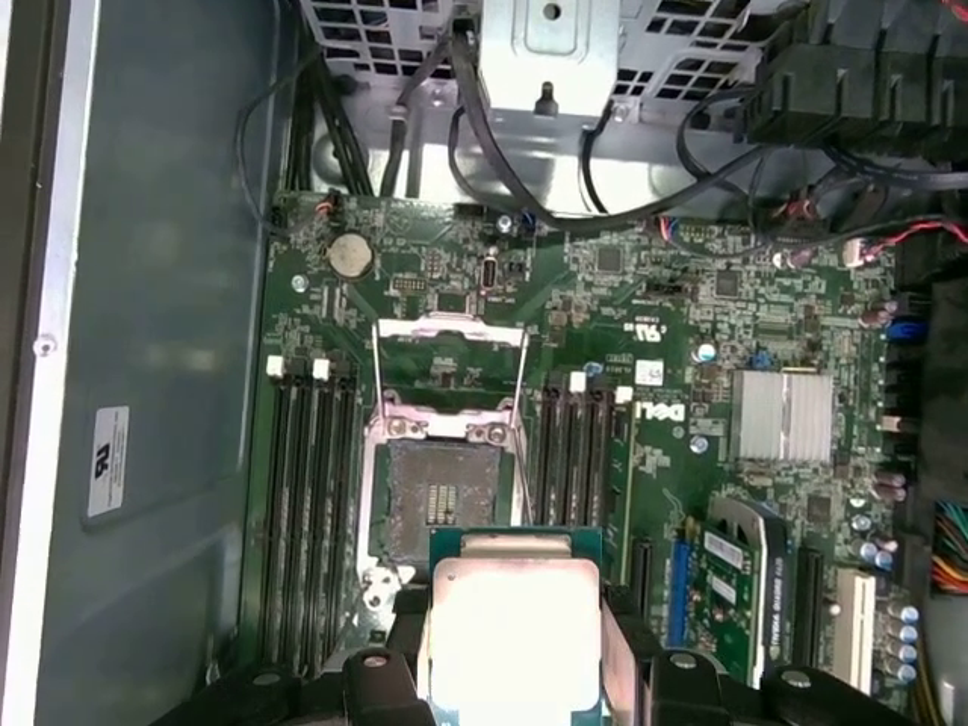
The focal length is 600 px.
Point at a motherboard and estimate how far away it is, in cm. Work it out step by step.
Position in the image: (472, 366)
Edges: (253, 430), (880, 467)
Span in the image = sqrt((880 - 253)^2 + (467 - 430)^2) = 628 px
Physical span ≈ 30.1 cm
Distance = focal length * physical span / span in the image = 600 * 30.1 / 628 = 28.8 cm
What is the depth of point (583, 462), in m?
0.281
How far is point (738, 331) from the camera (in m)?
0.290
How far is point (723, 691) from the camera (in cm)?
10.6
